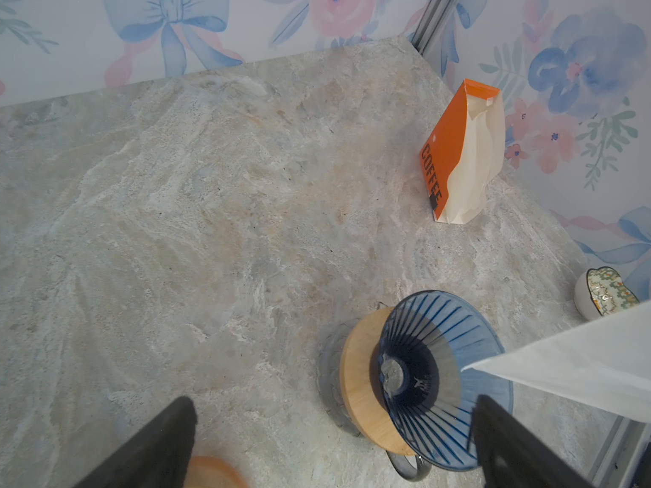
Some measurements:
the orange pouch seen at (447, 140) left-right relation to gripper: right
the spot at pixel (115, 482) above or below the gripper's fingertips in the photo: below
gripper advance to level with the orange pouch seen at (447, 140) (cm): 36
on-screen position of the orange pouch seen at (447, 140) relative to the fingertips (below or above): above
